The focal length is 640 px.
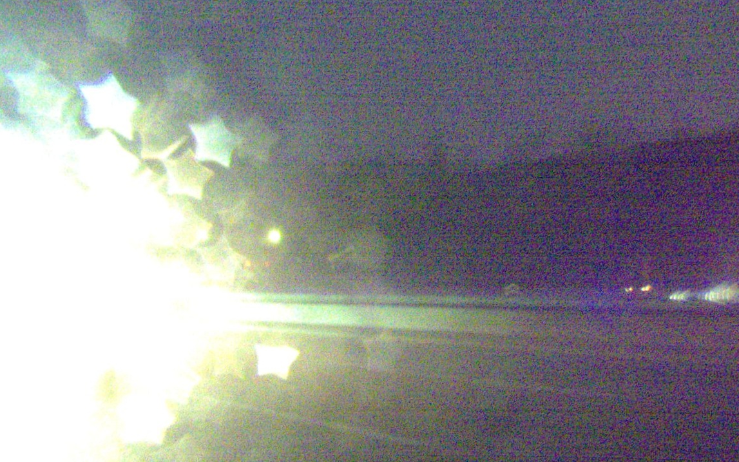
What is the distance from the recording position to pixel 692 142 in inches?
1801

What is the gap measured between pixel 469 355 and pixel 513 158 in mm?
33972

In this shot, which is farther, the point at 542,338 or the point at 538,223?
the point at 538,223

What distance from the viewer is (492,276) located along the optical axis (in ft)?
158

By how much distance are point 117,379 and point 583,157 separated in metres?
46.8

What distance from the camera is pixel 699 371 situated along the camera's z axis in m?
12.0

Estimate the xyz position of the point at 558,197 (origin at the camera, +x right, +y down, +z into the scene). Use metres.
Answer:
(14.73, -2.52, 49.74)

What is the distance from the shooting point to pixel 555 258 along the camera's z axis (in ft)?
151

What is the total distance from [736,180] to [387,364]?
1596 inches

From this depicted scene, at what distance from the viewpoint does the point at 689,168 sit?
41.7 m

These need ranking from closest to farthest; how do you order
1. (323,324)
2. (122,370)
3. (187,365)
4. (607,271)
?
(122,370), (187,365), (323,324), (607,271)

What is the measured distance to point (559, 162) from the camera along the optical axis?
53.2 meters

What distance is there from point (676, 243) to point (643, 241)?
1981 millimetres

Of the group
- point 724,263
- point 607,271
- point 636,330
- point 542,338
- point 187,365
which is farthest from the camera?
point 607,271

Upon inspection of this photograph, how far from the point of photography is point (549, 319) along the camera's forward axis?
14824mm

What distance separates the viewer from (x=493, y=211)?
170 ft

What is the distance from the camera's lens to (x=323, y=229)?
7893 cm

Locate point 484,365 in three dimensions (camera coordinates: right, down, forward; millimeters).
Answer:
(2163, 2449, 11771)

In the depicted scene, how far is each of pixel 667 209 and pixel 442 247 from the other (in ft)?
55.6

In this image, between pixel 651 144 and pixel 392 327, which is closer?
pixel 392 327

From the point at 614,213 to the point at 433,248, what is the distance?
54.8 feet

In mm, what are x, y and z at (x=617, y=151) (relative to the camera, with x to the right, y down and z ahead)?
(19351, -6037, 49744)

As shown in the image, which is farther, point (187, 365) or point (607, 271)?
point (607, 271)
